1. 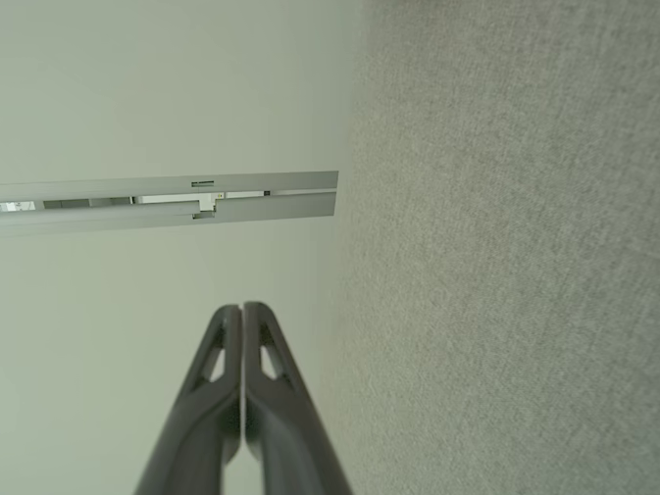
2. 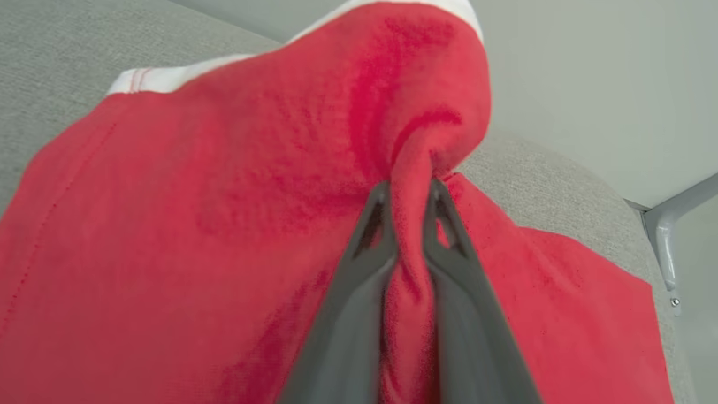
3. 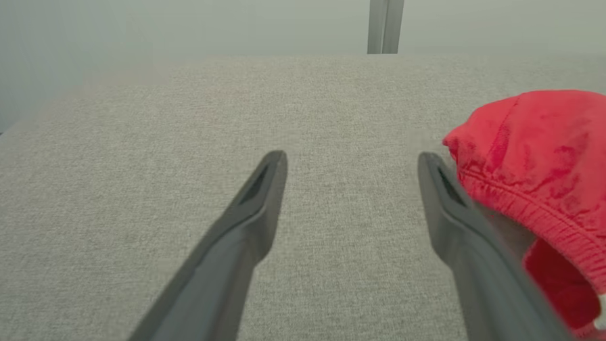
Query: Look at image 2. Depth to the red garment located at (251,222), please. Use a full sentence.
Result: The range from the camera to the red garment located at (251,222) is 5.8 inches.
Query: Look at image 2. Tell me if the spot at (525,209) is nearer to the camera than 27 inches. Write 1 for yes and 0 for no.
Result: 1
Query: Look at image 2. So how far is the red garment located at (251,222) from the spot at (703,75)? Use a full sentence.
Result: The distance from the red garment located at (251,222) to the spot at (703,75) is 25.7 inches.
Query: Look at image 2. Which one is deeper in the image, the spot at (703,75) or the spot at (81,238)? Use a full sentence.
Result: Between the spot at (81,238) and the spot at (703,75), the object deeper in the scene is the spot at (703,75).
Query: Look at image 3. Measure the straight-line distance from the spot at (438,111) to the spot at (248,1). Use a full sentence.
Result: Going straight from the spot at (438,111) to the spot at (248,1) covers 21.4 inches.
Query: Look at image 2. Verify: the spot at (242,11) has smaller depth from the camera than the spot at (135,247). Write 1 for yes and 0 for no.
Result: 0
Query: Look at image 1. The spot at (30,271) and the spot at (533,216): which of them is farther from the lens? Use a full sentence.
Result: Comparing the spot at (533,216) and the spot at (30,271), the more distant object is the spot at (30,271).
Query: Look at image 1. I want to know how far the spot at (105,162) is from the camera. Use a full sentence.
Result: The depth of the spot at (105,162) is 26.7 inches.
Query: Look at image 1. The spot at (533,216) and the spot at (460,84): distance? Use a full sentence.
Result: In the real scene, the spot at (533,216) and the spot at (460,84) are separated by 3.1 inches, point to point.
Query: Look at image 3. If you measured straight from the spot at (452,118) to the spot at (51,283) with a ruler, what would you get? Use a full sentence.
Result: Taking depth into account, the spot at (452,118) and the spot at (51,283) are 12.7 inches apart.
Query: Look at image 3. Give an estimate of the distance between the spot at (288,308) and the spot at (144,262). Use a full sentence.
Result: As the crow flies, the spot at (288,308) to the spot at (144,262) is 3.7 inches.
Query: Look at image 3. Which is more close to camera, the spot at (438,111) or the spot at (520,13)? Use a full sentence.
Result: Comparing how far the spot at (438,111) and the spot at (520,13) are from the camera, the nearer is the spot at (438,111).
